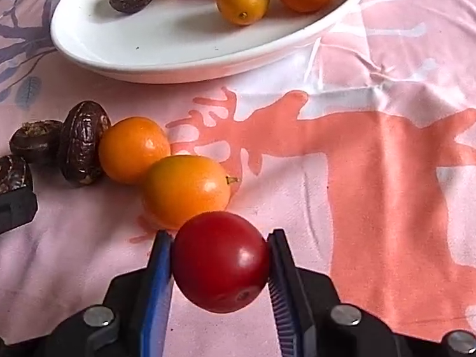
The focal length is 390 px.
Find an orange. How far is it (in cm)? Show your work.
Position in the image: (134, 142)
Opposite edges: (105, 172), (158, 124)
Size in the image = √((158 - 105)² + (172 - 124)²) = 72 px
True size ≈ 3.6 cm
Depth = focal length × true size / size in the image = 390 × 3.6 / 72 = 19.5 cm
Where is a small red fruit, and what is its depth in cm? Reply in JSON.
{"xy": [219, 254], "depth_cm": 10.7}
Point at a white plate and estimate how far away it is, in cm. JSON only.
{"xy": [173, 42], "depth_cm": 27.4}
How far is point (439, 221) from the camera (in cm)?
15.4
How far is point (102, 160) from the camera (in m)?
0.194
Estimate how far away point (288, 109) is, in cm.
21.9
